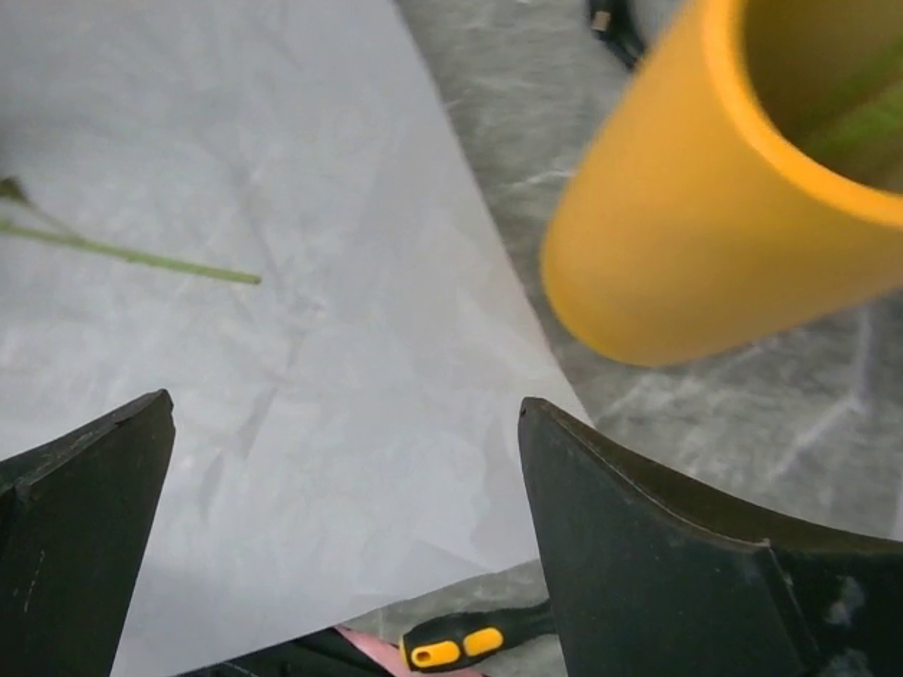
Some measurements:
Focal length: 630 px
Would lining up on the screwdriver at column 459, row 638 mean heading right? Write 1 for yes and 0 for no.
1
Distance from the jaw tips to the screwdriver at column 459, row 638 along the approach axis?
0.6 inches
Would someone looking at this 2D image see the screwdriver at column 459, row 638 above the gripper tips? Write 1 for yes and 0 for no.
0
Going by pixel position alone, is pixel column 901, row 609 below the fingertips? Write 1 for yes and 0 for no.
1
